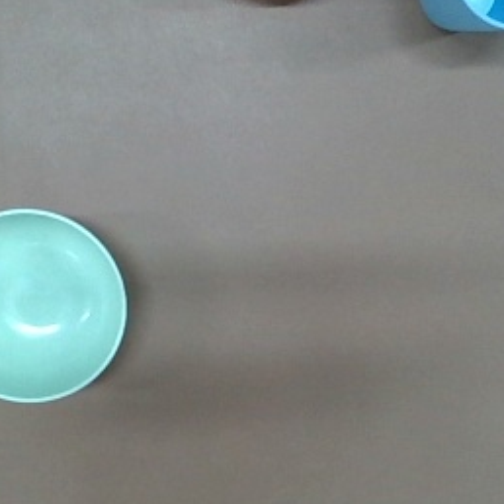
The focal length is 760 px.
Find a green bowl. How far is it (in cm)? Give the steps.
Location: (28, 292)
Endpoints: (27, 210), (27, 401)
Size in pixels = 401 - 210 = 191 px
True size ~ 13.4 cm
Distance = focal length * true size / size in pixels = 760 * 13.4 / 191 = 53.3 cm
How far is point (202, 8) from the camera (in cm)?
53.2
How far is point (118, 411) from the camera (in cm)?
58.4
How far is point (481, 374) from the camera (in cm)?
57.5
